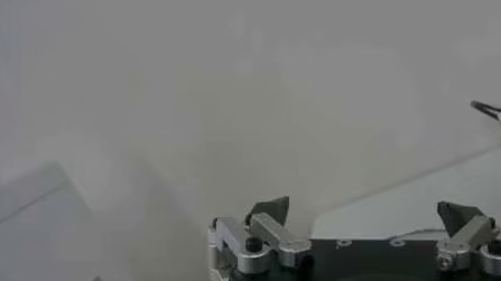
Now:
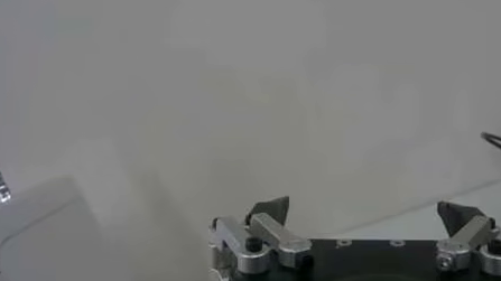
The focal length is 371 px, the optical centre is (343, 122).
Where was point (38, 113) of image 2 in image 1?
[18, 100]
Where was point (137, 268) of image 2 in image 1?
[132, 251]
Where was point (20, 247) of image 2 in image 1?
[8, 235]
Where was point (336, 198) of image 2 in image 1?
[328, 173]
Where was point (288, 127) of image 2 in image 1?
[276, 103]
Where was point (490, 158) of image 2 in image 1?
[480, 126]
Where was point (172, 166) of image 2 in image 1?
[160, 148]
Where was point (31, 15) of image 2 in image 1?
out of view
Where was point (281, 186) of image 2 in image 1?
[272, 164]
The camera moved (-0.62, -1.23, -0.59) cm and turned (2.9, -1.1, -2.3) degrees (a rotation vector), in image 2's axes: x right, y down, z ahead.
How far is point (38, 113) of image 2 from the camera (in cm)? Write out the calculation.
Match in image 1: (18, 100)
Lens distortion: small
Corrected for the turn = (18, 100) rotated by (-2.9, 1.1, 2.3) degrees = (32, 106)
Parallax in y = 106 - 113 = -7 px, too small to triangulate
Estimated depth ~ 69.8 cm
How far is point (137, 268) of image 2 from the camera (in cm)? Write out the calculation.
Match in image 1: (132, 251)
Lens distortion: small
Corrected for the turn = (132, 251) rotated by (-2.9, 1.1, 2.3) degrees = (132, 262)
Parallax in y = 262 - 268 = -6 px, too small to triangulate
Estimated depth ~ 77.5 cm
